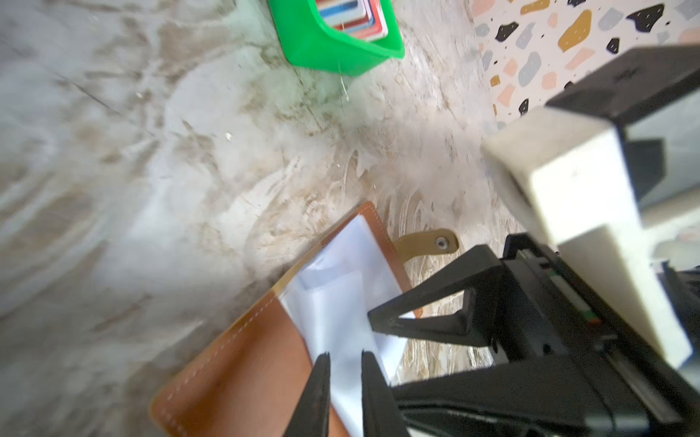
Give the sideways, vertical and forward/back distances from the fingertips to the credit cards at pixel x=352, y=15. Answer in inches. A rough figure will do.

0 right, 5 up and 6 forward

